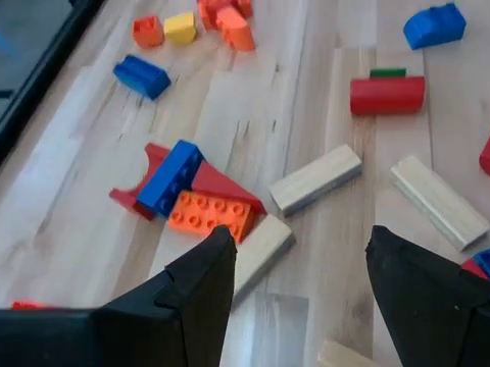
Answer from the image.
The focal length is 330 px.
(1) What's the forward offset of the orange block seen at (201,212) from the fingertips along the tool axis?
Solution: Approximately 146 mm.
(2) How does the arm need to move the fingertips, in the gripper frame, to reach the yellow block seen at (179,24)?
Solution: Left 122 mm / up 104 mm / forward 350 mm.
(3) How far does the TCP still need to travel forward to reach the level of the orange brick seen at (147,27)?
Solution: Approximately 360 mm.
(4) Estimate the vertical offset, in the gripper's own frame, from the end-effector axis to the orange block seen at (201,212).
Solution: Down 55 mm.
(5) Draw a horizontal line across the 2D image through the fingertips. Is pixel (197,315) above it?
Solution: No.
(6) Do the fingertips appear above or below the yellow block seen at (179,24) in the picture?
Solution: Below.
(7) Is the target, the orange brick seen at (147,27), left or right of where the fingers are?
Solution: Left.
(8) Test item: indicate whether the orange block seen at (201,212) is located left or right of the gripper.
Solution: Left.
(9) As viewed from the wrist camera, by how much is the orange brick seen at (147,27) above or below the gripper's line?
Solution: Up 104 mm.
